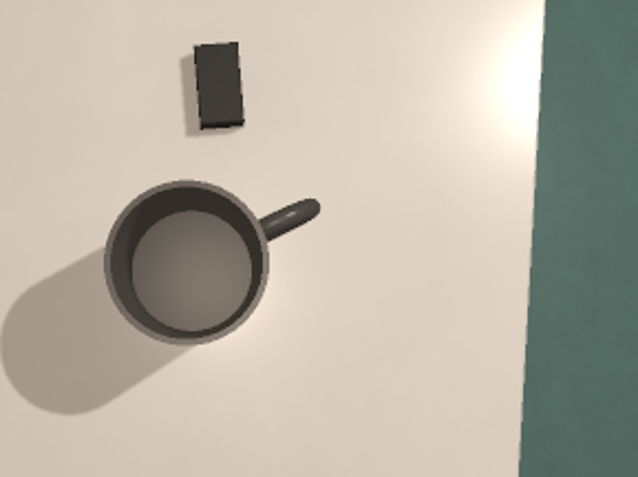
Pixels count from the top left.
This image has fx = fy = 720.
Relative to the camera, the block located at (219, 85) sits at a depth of 17 in.
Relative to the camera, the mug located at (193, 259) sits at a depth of 16 in.
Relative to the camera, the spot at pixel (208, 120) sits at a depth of 16 in.
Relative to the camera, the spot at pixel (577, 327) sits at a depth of 52 in.
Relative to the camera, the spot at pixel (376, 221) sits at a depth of 17 in.
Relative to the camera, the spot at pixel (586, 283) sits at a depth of 53 in.
